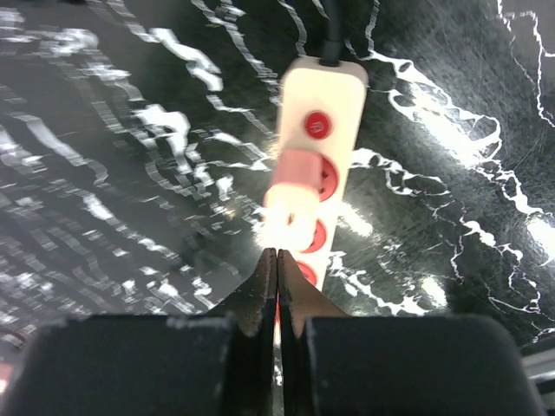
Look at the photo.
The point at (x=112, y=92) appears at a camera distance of 25cm.
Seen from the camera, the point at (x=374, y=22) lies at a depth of 19cm.
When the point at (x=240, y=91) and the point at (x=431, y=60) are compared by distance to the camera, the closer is the point at (x=431, y=60).
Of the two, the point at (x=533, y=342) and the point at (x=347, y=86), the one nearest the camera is the point at (x=533, y=342).
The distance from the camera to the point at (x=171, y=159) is 27cm.
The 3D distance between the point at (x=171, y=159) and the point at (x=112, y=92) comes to 6cm.
